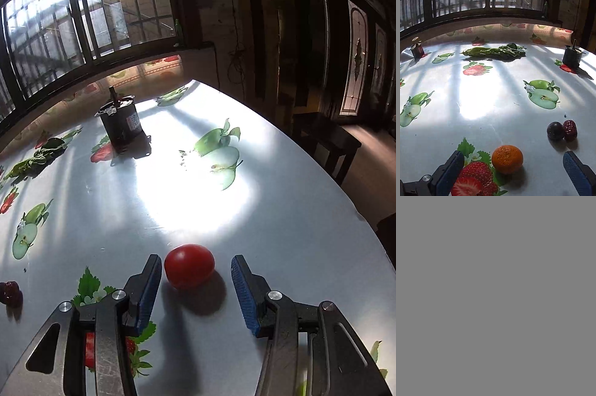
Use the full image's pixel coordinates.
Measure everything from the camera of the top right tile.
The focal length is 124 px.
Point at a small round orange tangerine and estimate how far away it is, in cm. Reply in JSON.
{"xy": [507, 159], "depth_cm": 11.8}
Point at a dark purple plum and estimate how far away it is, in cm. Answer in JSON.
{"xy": [555, 130], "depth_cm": 15.3}
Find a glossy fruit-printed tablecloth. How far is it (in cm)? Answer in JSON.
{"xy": [478, 93], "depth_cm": 21.8}
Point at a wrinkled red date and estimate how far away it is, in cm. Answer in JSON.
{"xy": [570, 128], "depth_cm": 15.7}
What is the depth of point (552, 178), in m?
0.128
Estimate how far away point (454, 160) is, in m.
0.090
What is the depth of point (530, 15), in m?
0.939
